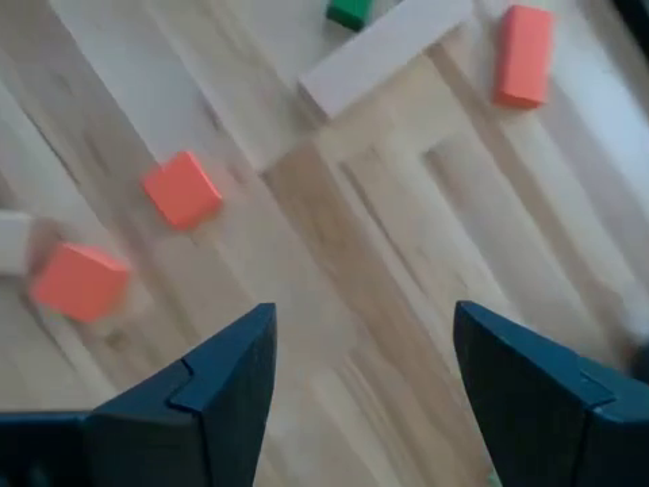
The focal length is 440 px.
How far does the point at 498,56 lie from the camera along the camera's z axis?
289mm

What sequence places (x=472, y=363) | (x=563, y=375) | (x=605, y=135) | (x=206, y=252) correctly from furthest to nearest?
(x=605, y=135)
(x=206, y=252)
(x=472, y=363)
(x=563, y=375)

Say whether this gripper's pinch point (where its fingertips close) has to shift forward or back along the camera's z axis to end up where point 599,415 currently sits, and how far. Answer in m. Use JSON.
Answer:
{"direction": "back", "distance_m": 0.052}

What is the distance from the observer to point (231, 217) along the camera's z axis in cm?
25.7

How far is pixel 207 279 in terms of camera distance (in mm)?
253

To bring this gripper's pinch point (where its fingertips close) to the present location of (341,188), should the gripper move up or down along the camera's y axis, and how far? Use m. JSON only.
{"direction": "up", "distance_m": 0.052}

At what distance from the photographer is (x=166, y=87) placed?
25.5 cm

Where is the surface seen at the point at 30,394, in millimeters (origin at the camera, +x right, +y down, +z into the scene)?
(-159, 81, 235)

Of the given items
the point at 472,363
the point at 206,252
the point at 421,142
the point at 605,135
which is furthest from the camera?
the point at 605,135

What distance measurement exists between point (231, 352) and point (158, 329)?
189 millimetres

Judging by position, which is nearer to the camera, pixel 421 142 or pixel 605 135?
pixel 421 142

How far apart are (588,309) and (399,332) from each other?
0.134 m

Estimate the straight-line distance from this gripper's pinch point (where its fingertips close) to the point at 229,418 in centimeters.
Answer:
4.8

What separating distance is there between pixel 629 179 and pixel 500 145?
0.327 ft

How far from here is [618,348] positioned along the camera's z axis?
0.964 ft

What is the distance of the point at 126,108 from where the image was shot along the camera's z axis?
0.250 m

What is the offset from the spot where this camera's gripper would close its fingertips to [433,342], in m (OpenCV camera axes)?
(0.056, 0.044, 0.164)

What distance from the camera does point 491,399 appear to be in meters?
0.086

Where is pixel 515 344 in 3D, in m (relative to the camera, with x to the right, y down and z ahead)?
(0.035, 0.018, 0.079)

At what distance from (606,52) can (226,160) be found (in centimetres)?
27.3

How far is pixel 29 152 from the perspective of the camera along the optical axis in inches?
9.49

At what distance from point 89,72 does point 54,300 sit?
13.0 centimetres

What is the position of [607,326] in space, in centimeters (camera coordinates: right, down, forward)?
(19.3, 5.7, 29.3)

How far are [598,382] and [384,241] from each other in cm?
20.8

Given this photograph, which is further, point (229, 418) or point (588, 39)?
point (588, 39)

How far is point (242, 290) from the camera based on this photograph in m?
0.256
